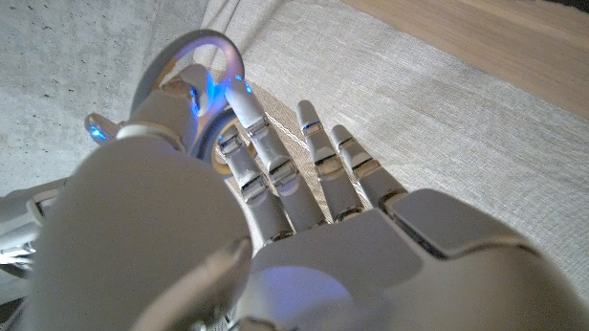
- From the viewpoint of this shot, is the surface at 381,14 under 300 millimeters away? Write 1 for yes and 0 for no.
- 0
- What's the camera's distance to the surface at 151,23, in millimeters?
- 675 millimeters
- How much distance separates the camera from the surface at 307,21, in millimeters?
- 545 millimeters
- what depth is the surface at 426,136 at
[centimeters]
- 41.3 centimeters
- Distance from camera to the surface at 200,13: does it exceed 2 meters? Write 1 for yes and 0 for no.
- 0
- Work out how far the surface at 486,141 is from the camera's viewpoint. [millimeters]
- 369 millimeters
